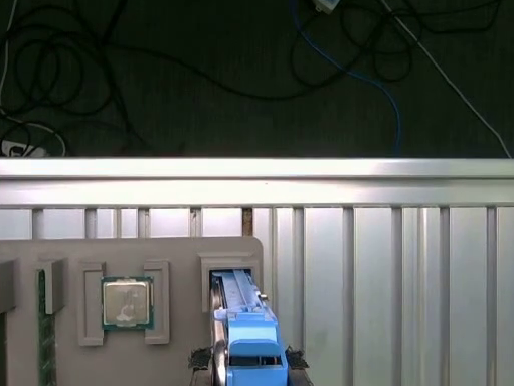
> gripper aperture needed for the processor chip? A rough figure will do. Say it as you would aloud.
thirty-four millimetres
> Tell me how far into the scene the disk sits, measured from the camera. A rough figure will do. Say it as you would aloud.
one hundred thirty-one millimetres
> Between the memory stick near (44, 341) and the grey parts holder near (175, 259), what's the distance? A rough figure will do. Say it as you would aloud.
one hundred four millimetres
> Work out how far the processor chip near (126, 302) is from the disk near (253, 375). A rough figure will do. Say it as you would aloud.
one hundred sixty-eight millimetres
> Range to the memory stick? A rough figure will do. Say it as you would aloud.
two hundred seventy millimetres
